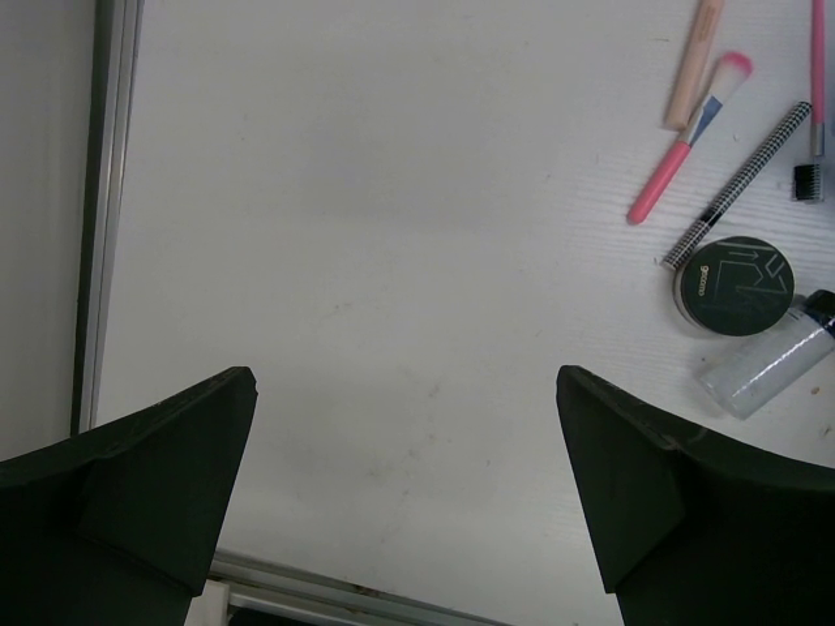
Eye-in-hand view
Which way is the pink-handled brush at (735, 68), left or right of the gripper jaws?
right

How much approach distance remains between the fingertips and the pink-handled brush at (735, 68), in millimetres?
252

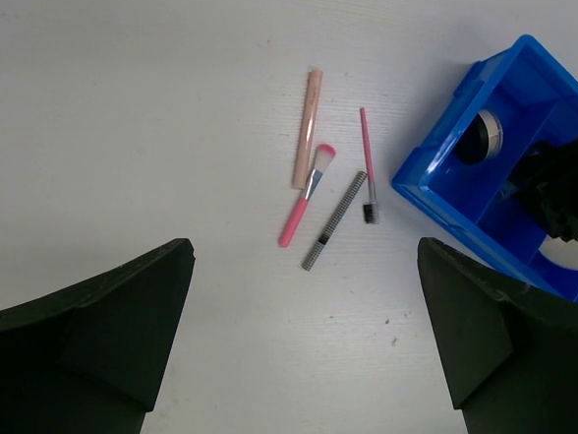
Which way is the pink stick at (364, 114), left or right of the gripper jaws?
right

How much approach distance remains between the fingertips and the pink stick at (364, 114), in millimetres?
273

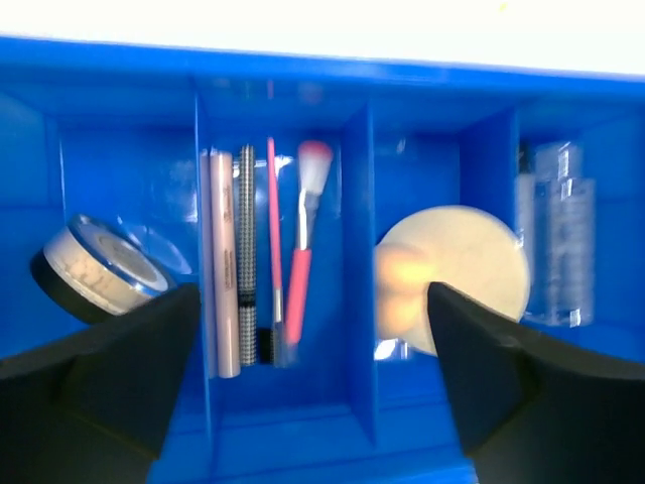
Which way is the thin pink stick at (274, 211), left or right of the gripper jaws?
left

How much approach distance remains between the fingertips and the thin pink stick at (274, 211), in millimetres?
74

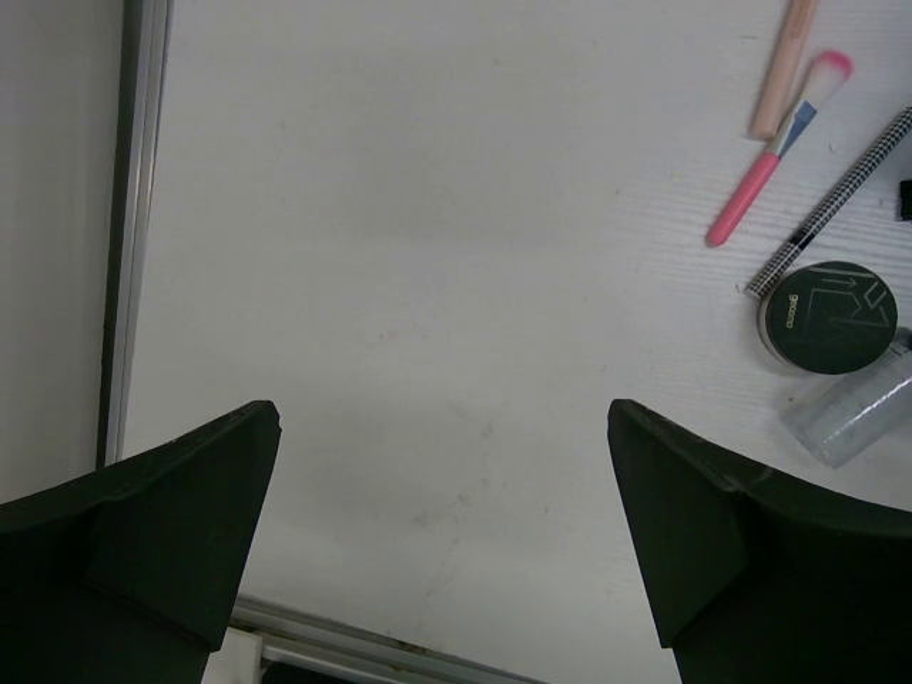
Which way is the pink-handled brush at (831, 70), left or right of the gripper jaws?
right

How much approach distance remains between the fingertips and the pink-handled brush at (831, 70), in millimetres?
241

